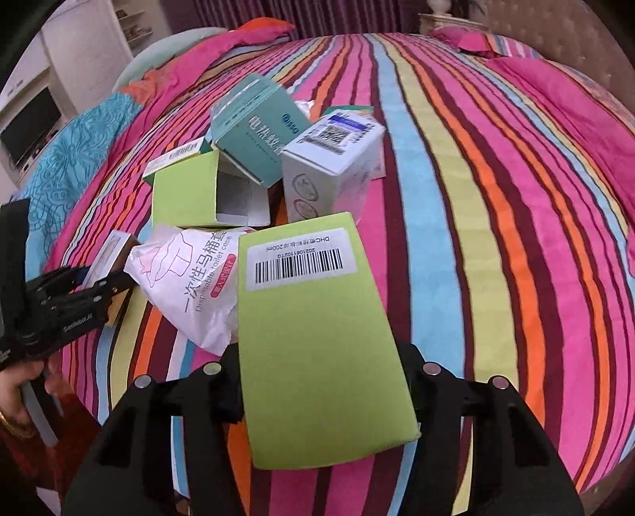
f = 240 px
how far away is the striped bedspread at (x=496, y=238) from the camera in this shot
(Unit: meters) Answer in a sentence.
The z-distance from the camera to the striped bedspread at (x=496, y=238) is 0.142 m.

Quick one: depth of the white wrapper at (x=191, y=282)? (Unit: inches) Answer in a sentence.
The depth of the white wrapper at (x=191, y=282) is 4.9 in.

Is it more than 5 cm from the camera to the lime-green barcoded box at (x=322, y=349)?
Yes

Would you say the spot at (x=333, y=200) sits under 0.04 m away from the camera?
No

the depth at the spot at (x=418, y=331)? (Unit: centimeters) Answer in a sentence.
The spot at (x=418, y=331) lies at roughly 12.4 cm from the camera.

